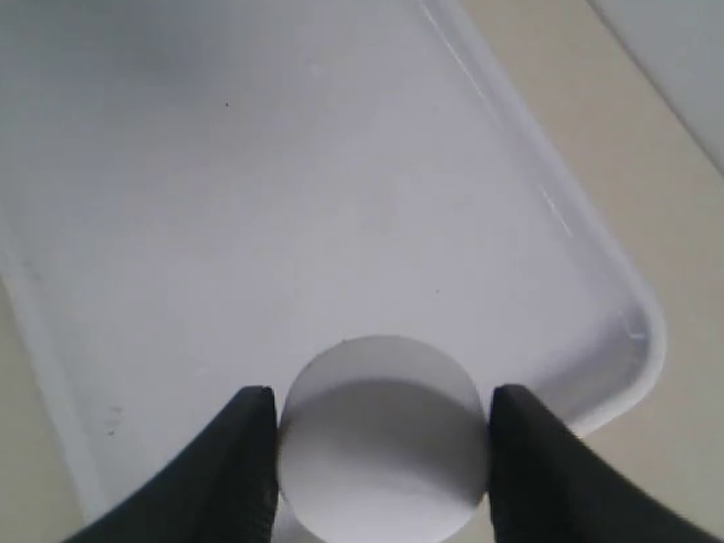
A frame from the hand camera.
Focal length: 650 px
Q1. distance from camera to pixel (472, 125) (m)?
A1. 0.267

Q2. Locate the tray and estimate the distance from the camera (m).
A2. (285, 162), 0.250 meters

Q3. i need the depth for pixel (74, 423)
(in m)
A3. 0.206

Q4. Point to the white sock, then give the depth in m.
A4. Not visible

